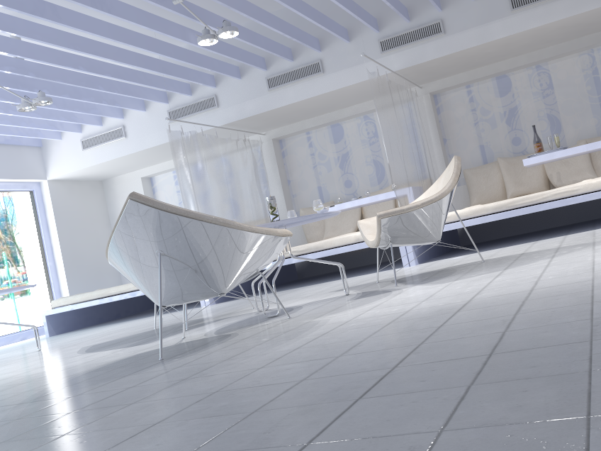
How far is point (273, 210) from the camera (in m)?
3.985
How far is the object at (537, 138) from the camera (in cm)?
620.2
